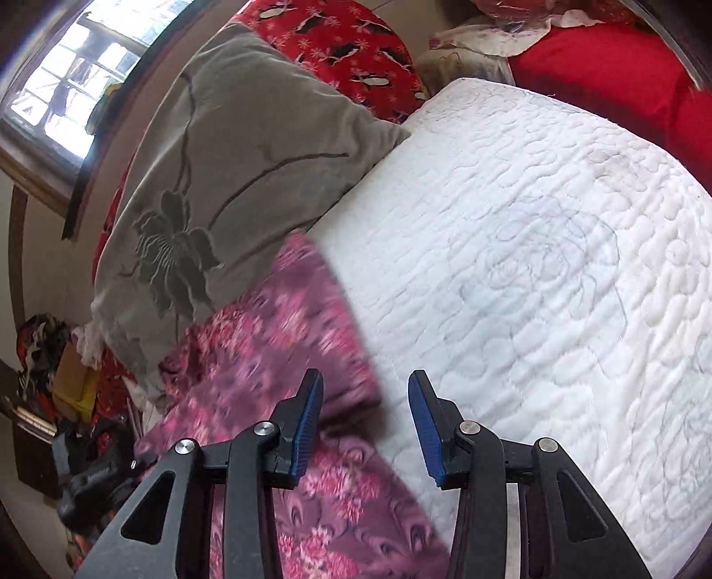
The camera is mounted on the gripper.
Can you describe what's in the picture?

A pair of black gripper fingers with blue pads is held over a white quilted bed, with a purple and pink floral cloth, a grey cushion with a flower design, and red fabric around it.

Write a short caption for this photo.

A two-fingered gripper reaches over a bed with floral cloth on it.

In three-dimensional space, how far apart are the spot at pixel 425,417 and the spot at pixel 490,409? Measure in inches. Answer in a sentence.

They're about 2.0 inches apart.

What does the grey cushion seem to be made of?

It seems to be made of soft fabric.

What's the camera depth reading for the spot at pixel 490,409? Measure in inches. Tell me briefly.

Looks like 4.6 inches.

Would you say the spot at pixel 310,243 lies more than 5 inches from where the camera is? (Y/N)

Y

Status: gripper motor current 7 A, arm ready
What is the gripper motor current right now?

7 A

